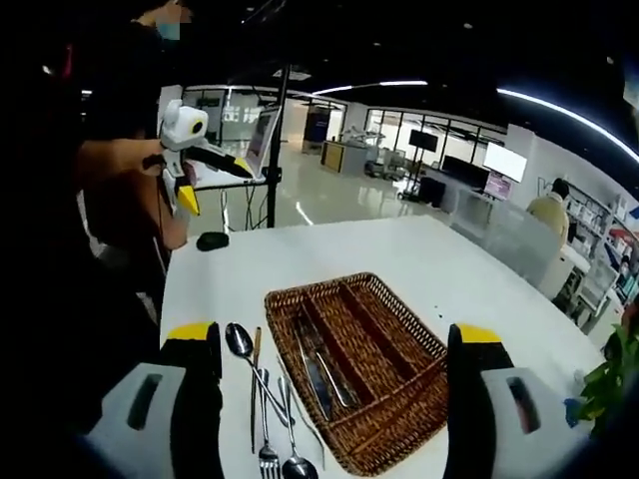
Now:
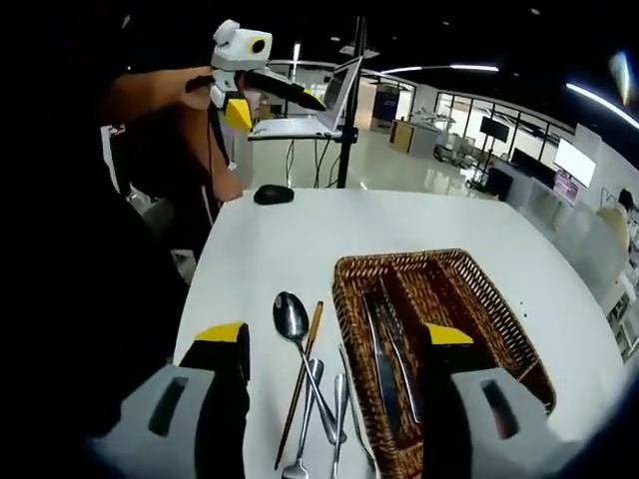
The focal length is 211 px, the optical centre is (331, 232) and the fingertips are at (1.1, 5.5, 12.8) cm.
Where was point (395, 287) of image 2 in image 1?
[312, 310]
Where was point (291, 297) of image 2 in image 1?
[236, 326]
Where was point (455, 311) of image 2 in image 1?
[366, 322]
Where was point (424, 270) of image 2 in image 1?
[339, 293]
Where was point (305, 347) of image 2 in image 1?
[252, 361]
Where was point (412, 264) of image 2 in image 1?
[327, 290]
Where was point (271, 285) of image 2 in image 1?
[221, 319]
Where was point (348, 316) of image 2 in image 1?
[277, 335]
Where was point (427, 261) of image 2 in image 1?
[339, 286]
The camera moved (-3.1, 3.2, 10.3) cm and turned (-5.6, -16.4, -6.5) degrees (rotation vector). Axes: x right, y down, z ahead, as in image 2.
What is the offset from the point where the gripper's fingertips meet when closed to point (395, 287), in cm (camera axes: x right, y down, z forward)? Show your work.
Same point in image 1: (312, 310)
Lens distortion: too large to triangulate
Estimated depth: about 28.1 cm
Right of the camera: about 9.1 cm
Down from the camera: about 7.9 cm
Offset = (right, down, depth) - fingertips = (9.1, 7.9, 28.1) - (1.1, 5.5, 12.8) = (8.0, 2.4, 15.3) cm
Would the fingertips close on that exact spot? no
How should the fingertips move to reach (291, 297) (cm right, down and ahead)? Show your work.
Same point in image 1: (236, 326)
Lens distortion: too large to triangulate
Estimated depth: about 25.5 cm
Right of the camera: about -5.1 cm
Down from the camera: about 8.3 cm
Offset = (right, down, depth) - fingertips = (-5.1, 8.3, 25.5) - (1.1, 5.5, 12.8) = (-6.2, 2.8, 12.7) cm
Would the fingertips close on that exact spot? no
